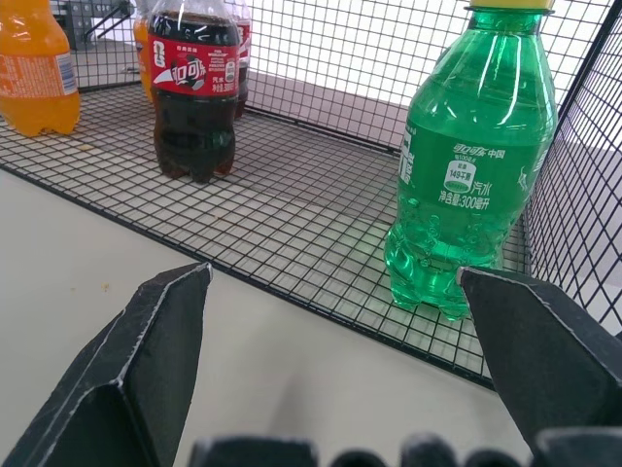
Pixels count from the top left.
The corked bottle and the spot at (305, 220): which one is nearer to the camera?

I can't find the corked bottle in this picture.

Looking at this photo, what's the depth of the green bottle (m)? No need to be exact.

0.16 m.

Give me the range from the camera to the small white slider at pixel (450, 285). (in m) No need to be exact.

I don't see the small white slider anywhere in the frame.

